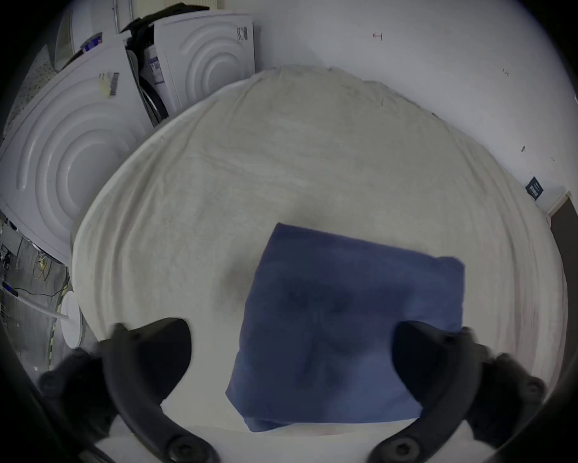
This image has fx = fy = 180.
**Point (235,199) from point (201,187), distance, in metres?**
Around 0.060 metres.

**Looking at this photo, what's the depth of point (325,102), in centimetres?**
37.0 centimetres or so.

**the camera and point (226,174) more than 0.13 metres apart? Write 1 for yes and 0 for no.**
1

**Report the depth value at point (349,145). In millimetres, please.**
276 millimetres or so.

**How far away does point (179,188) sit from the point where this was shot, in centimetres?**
Close to 22.8 centimetres.

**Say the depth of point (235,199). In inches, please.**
Around 8.6 inches.

